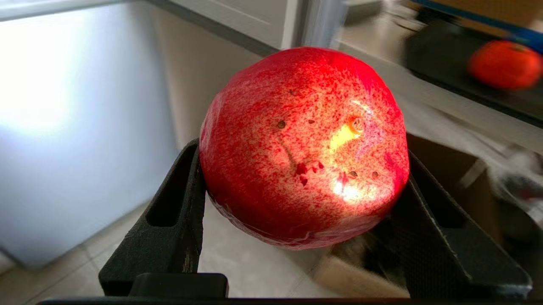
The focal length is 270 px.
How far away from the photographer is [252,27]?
492 millimetres

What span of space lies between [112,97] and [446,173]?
3.932 feet

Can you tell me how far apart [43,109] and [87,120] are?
111 mm

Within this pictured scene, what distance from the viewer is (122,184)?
102.1 centimetres

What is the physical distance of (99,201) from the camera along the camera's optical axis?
3.227 ft

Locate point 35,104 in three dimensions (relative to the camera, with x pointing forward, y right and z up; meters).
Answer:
(0.679, -0.591, 0.119)

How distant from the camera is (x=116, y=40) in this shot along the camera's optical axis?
74.3cm

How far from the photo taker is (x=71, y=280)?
37.80 inches

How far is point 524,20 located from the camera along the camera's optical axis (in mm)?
576

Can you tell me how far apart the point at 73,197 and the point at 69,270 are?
0.303 meters

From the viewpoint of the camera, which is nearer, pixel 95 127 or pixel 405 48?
pixel 405 48

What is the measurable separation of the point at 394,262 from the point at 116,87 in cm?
115.7

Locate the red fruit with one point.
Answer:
[303, 143]

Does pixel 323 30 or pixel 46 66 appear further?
pixel 46 66

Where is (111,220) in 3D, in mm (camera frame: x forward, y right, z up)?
(1072, -632, -266)

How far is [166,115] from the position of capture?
3.305 ft

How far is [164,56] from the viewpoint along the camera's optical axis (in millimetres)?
880

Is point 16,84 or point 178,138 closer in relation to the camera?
point 16,84
